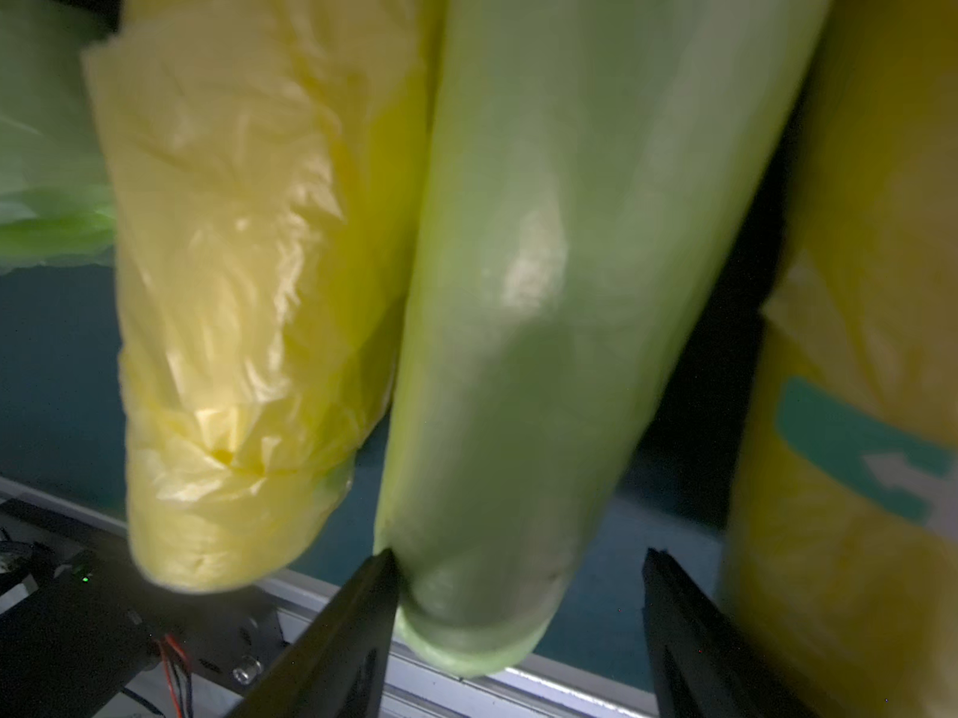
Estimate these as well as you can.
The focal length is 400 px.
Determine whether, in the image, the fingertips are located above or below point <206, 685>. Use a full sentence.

The fingertips appear above point <206, 685> in the image.

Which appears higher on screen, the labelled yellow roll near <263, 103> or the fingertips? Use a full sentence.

In the camera image, the labelled yellow roll near <263, 103> appears higher than the fingertips.

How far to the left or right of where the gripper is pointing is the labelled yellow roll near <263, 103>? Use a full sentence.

Lining my fingers up with the labelled yellow roll near <263, 103> takes a sideways move of 36 mm left.

